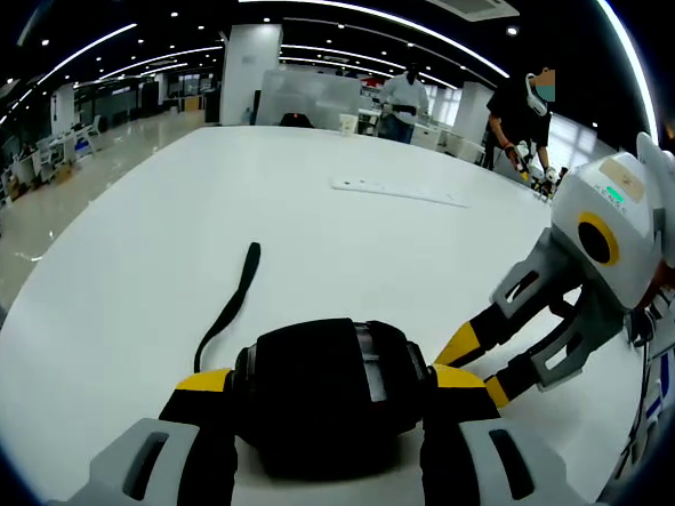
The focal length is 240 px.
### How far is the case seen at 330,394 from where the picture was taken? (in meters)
0.07

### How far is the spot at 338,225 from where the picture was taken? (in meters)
0.32

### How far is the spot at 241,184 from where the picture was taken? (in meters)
0.39

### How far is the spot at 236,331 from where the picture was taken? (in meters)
0.17

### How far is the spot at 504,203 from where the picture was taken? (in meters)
0.63

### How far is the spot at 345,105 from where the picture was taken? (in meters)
0.96

